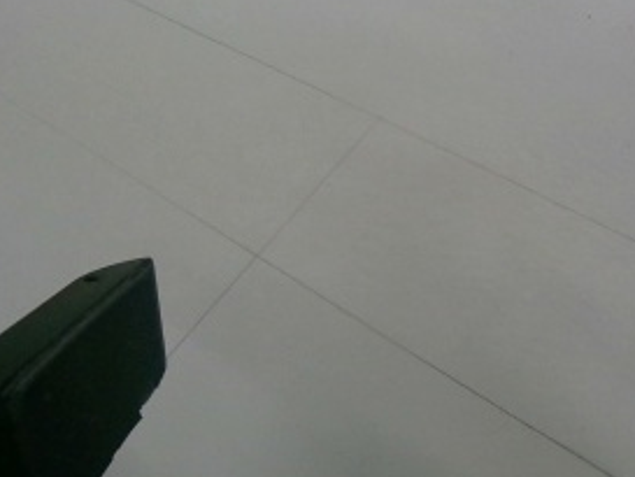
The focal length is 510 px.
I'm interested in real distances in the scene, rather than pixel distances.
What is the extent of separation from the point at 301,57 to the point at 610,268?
0.19 metres

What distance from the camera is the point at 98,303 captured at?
0.250 feet

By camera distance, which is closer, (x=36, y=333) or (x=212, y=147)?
(x=36, y=333)

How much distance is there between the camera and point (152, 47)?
289mm

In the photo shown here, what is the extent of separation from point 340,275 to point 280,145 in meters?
0.08

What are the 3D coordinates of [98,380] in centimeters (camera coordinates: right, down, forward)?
(-3.1, 2.0, 7.4)

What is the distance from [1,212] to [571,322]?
9.74 inches

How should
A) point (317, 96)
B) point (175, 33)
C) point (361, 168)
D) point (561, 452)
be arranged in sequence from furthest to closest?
point (175, 33)
point (317, 96)
point (361, 168)
point (561, 452)

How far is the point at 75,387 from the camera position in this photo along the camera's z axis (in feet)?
0.23

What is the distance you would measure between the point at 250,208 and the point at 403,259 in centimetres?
7.1

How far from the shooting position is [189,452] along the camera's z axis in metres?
0.18

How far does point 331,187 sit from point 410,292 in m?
0.06

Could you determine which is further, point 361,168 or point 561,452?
point 361,168

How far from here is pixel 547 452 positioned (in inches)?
6.43

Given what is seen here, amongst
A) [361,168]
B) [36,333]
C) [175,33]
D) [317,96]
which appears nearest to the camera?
[36,333]

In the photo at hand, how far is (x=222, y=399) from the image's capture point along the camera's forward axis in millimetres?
185

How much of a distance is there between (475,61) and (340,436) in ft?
0.66

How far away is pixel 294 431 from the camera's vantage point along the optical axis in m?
0.18

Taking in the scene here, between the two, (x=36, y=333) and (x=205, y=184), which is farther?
(x=205, y=184)

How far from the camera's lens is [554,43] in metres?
0.27

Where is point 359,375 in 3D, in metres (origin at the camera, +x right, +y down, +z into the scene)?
(0.016, 0.050, 0.184)

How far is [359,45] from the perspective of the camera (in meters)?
0.28

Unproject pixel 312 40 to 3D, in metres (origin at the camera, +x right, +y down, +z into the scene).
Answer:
(-0.002, -0.109, 0.281)
